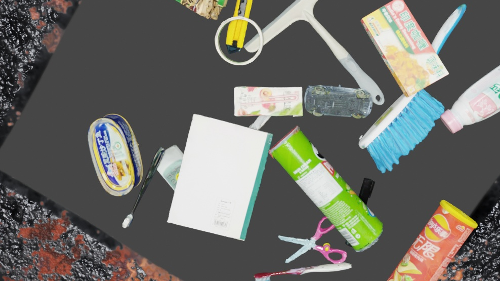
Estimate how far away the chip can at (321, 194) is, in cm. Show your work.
Opposite edges: (282, 138), (373, 243)
Actual size across the view ≈ 24.7 cm
Size in pixels = sqrt((373 - 282)^2 + (243 - 138)^2) = 139 px
Focal length ≈ 460 px
Distance = focal length * actual size / size in pixels = 460 * 24.7 / 139 = 81.7 cm
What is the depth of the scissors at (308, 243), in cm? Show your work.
Opposite edges: (285, 260), (345, 259)
Actual size across the view ≈ 11.4 cm
Size in pixels = sqrt((345 - 285)^2 + (260 - 259)^2) = 60 px
Distance = focal length * actual size / size in pixels = 460 * 11.4 / 60 = 87.4 cm
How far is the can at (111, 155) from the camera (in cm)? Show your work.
Opposite edges: (103, 116), (128, 193)
Actual size across the view ≈ 14.8 cm
Size in pixels = sqrt((128 - 103)^2 + (193 - 116)^2) = 81 px
Distance = focal length * actual size / size in pixels = 460 * 14.8 / 81 = 84.0 cm
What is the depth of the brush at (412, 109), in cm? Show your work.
Opposite edges: (465, 5), (361, 148)
Actual size across the view ≈ 31.3 cm
Size in pixels = sqrt((465 - 361)^2 + (148 - 5)^2) = 177 px
Distance = focal length * actual size / size in pixels = 460 * 31.3 / 177 = 81.3 cm
